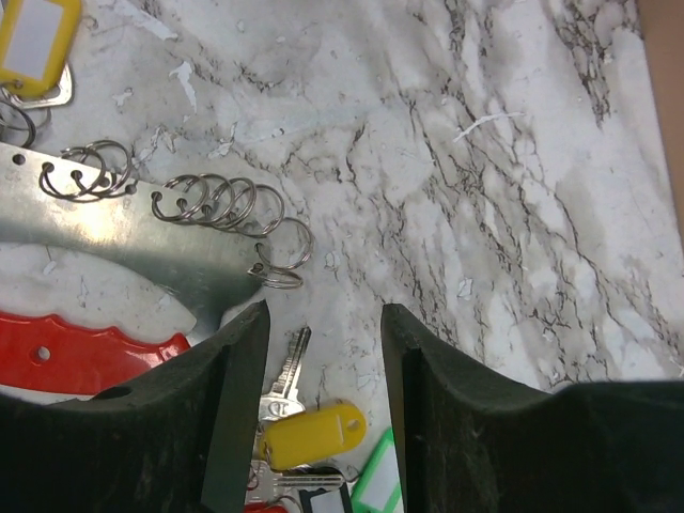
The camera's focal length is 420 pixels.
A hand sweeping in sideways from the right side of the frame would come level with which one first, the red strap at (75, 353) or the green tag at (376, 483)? The green tag
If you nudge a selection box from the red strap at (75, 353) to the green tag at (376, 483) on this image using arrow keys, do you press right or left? Right
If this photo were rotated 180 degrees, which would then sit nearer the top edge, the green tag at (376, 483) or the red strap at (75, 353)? The green tag
